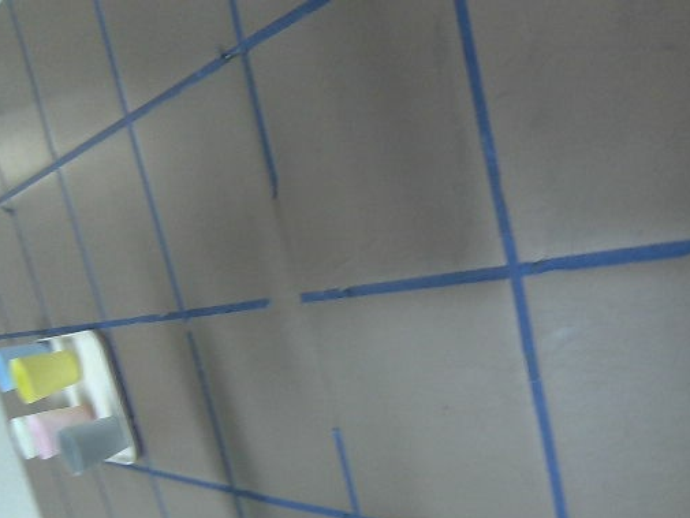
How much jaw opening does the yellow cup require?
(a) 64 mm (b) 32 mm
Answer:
a
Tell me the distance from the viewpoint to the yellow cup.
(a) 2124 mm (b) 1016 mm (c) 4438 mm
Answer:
b
